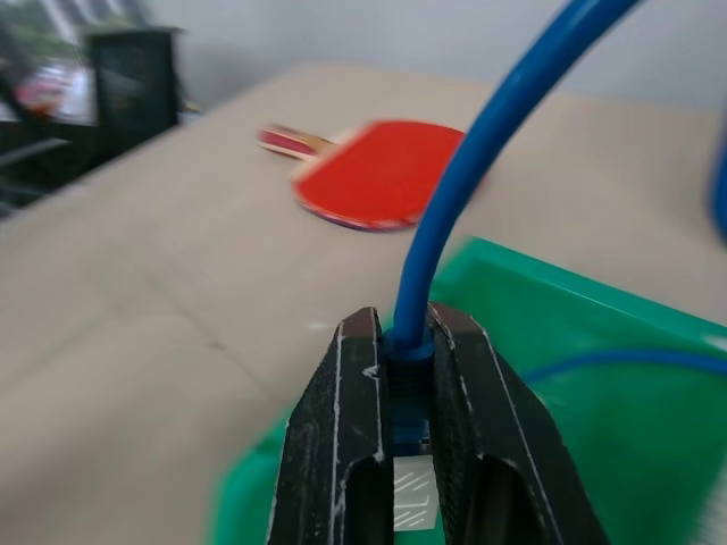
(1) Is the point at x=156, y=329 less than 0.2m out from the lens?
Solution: No.
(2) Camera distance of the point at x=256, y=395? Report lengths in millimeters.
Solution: That's 253mm.
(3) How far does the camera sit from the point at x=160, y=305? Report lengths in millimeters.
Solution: That's 335mm.
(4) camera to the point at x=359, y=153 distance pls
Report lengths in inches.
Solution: Somewhere near 16.4in.
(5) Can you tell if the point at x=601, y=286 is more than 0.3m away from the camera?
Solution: No.
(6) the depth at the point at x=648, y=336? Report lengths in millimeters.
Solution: Somewhere near 156mm.
